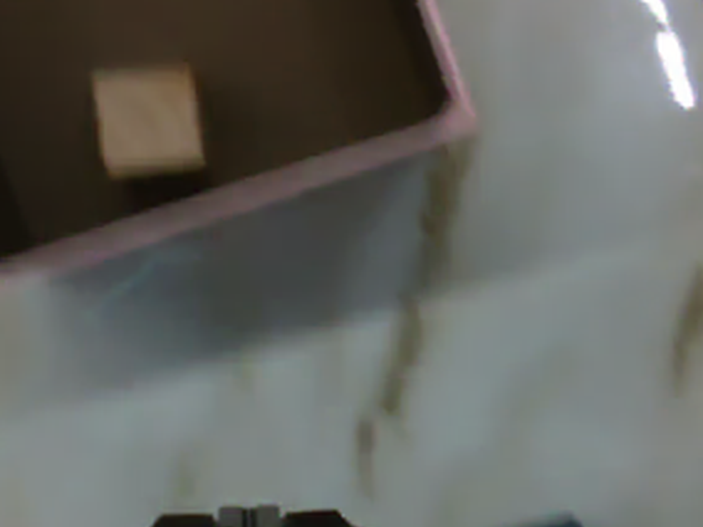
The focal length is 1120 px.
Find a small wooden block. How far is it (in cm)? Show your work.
Pixel: (149, 119)
Opposite edges: (142, 69), (155, 175)
Size in the image = sqrt((155 - 142)^2 + (175 - 69)^2) = 107 px
True size ≈ 3.2 cm
Distance from the camera = focal length * true size / size in the image = 1120 * 3.2 / 107 = 33.5 cm
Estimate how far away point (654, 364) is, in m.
0.38
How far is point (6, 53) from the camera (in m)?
0.37
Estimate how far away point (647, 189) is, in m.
0.37
